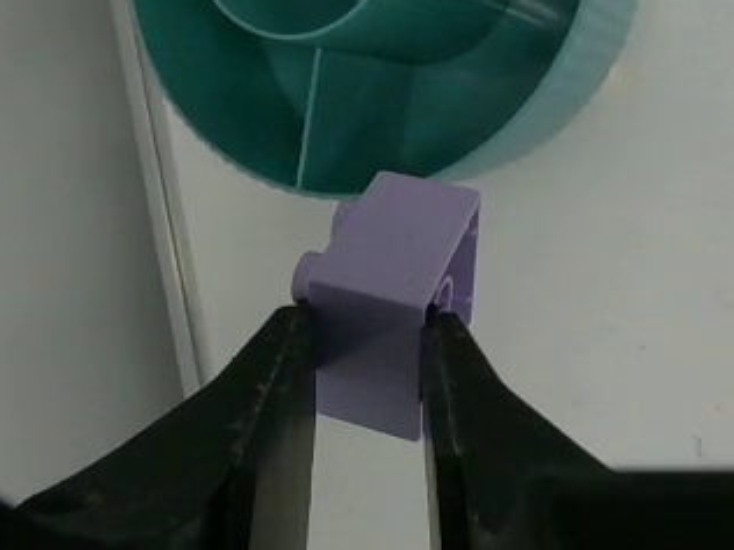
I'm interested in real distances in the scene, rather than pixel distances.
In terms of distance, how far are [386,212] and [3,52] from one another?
0.358 meters

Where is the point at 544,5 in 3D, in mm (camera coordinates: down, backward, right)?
(-89, -295, 59)

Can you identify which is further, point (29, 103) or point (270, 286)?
point (29, 103)

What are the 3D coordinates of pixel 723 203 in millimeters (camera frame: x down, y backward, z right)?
(-24, -301, 121)

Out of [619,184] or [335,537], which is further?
[335,537]

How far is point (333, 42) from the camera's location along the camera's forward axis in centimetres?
24.0

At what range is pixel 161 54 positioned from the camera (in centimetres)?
28.2

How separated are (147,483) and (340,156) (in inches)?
8.09

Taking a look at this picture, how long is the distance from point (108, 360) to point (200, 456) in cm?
41.8

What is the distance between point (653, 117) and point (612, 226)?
0.134ft

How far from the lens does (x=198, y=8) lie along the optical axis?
0.968 feet

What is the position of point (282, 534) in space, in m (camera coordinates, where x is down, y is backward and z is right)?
(0.028, -0.100, -0.009)

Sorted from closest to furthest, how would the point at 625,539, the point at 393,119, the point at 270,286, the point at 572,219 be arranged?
1. the point at 625,539
2. the point at 393,119
3. the point at 572,219
4. the point at 270,286

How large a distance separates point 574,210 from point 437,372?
0.738 feet

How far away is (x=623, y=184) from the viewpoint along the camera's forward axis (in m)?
0.315

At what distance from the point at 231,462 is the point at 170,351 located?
1.479ft

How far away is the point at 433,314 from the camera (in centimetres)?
13.9

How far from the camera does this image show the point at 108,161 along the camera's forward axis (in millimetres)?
497

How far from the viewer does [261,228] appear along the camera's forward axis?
0.384 m

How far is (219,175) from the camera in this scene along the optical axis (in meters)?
0.389

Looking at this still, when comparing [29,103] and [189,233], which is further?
[29,103]

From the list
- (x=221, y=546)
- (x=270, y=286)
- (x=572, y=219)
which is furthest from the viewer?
(x=270, y=286)

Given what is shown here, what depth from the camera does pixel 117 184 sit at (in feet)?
1.644
